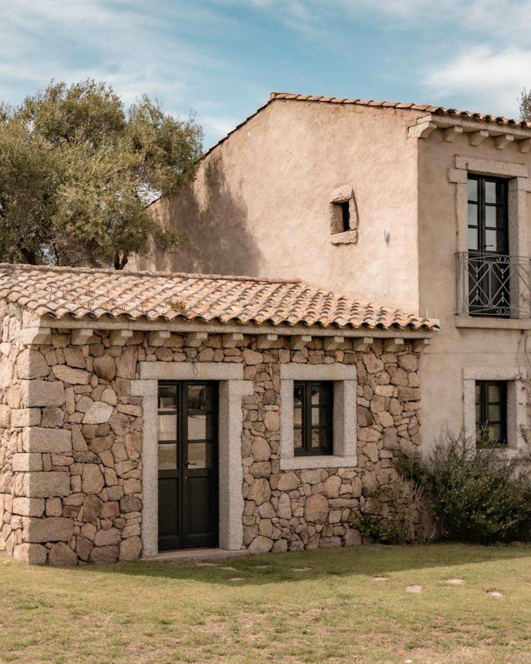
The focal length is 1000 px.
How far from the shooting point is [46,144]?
947 inches

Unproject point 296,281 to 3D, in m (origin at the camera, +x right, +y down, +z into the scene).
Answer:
(0.50, -0.81, 16.01)

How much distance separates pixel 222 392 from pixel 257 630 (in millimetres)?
4281

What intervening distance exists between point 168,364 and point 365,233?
4.44 meters

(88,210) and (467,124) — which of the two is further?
(88,210)

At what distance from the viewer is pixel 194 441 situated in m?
12.5

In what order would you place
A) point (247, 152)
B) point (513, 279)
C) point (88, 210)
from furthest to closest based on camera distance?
1. point (88, 210)
2. point (247, 152)
3. point (513, 279)

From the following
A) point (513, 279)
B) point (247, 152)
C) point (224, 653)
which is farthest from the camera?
point (247, 152)

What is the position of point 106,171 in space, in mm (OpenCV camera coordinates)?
(-3600, -3645, 22692)

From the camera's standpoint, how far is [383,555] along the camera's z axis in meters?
12.3

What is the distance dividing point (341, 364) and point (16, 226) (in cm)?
1194

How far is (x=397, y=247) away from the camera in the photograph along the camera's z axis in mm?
14392

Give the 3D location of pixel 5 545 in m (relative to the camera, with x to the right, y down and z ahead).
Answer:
(-3.06, 2.51, 11.84)

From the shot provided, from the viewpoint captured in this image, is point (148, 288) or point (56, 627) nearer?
point (56, 627)

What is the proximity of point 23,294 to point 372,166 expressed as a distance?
19.1 feet

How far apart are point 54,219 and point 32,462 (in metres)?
12.2

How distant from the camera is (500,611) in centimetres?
943

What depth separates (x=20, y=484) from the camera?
1136 cm

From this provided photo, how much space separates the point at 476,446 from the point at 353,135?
16.5 feet

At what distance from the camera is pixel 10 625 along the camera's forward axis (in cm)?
860

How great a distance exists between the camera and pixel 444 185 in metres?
14.3

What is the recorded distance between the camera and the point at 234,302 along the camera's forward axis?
13179mm

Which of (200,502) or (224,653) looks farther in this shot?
(200,502)
